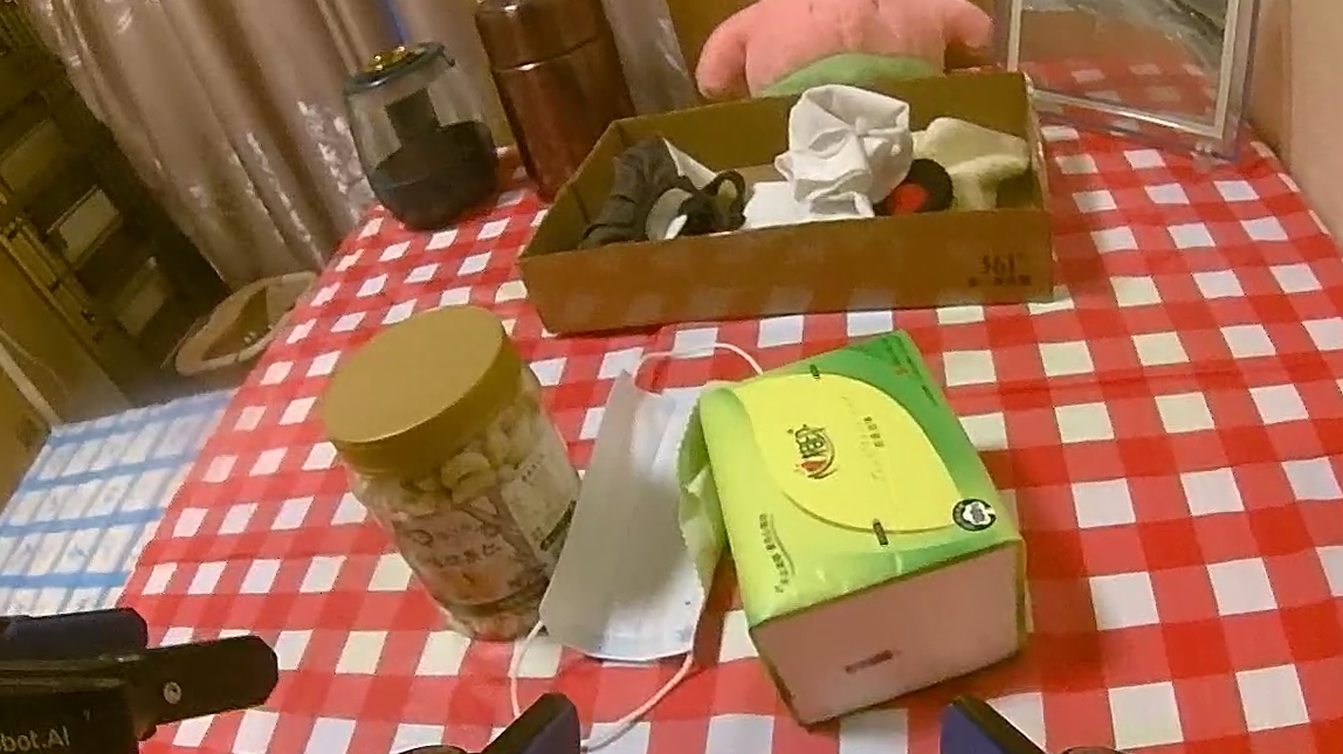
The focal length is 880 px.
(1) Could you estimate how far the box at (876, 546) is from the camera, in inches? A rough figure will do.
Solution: approximately 11 in
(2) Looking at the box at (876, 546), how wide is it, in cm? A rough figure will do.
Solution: approximately 10 cm
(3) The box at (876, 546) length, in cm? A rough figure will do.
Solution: approximately 14 cm
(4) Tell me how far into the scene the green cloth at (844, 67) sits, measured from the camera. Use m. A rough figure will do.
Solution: approximately 0.60 m
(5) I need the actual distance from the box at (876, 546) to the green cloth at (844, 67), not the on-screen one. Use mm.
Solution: approximately 463 mm
